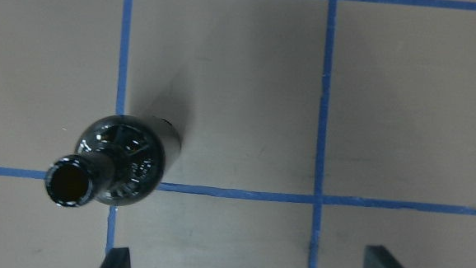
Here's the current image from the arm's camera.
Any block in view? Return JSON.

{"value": false}

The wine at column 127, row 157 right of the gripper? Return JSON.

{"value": false}

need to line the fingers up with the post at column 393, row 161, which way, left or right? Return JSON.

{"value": null}

